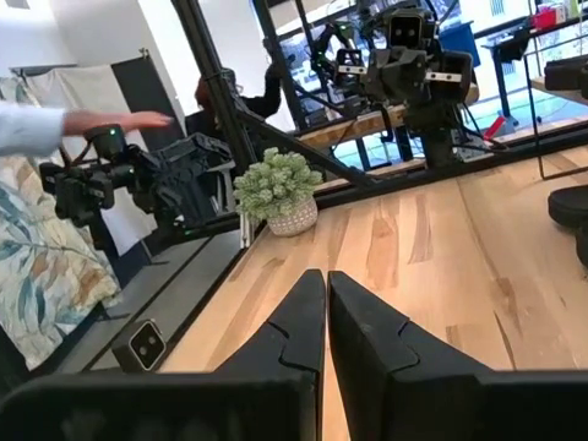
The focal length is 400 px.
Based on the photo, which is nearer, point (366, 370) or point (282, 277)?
point (366, 370)

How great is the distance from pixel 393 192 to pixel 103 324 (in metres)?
2.53

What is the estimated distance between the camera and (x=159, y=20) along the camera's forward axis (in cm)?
342.3

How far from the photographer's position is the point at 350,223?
67.5 centimetres

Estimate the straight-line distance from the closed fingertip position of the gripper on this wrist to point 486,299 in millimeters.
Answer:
326

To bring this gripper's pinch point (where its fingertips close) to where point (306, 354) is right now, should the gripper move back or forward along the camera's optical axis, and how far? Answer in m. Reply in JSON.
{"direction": "back", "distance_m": 0.046}

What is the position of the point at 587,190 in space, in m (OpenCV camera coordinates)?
(0.327, -0.033, 0.441)

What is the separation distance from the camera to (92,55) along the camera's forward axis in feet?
11.80

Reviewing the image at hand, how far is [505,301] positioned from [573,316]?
0.182 ft

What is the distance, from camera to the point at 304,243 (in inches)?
26.34

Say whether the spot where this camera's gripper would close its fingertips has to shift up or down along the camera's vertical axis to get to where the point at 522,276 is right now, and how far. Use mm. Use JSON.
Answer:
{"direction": "down", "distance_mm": 37}

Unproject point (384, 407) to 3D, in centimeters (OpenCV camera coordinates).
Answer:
(1.4, 2.9, 6.2)

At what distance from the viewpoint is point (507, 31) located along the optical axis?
3629 mm

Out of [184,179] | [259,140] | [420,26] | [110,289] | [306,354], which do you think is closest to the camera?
[306,354]

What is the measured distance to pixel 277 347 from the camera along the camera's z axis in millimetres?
66

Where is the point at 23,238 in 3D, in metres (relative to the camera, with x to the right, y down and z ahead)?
(-1.588, 0.105, 2.336)

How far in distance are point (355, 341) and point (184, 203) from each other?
0.90 meters

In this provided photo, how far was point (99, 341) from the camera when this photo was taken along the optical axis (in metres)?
2.46

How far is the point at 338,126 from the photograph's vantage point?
70.30 inches

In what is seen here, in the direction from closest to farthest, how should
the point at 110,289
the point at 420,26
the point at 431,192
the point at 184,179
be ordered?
the point at 420,26
the point at 431,192
the point at 184,179
the point at 110,289

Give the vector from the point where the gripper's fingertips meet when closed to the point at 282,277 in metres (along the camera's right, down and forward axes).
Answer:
(-0.028, 0.064, 0.468)

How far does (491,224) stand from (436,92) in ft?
0.64

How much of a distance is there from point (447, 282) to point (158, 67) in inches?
144.00

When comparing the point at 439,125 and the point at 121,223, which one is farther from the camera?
the point at 121,223

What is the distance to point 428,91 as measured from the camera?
0.54m

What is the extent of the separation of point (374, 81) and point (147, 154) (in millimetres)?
546

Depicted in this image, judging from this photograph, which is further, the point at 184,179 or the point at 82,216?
the point at 184,179
